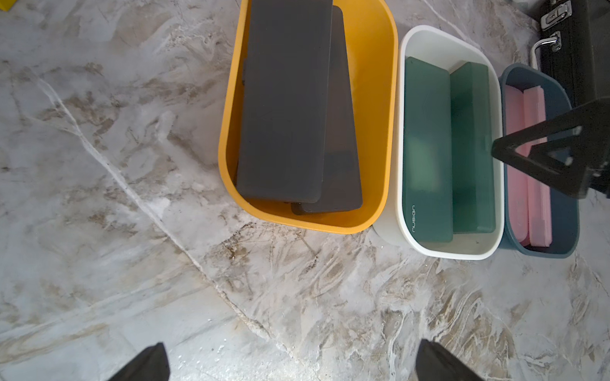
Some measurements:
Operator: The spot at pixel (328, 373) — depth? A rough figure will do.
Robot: about 27cm
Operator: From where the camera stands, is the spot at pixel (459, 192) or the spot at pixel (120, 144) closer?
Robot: the spot at pixel (120, 144)
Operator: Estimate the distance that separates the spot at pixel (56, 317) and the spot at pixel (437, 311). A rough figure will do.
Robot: about 41cm
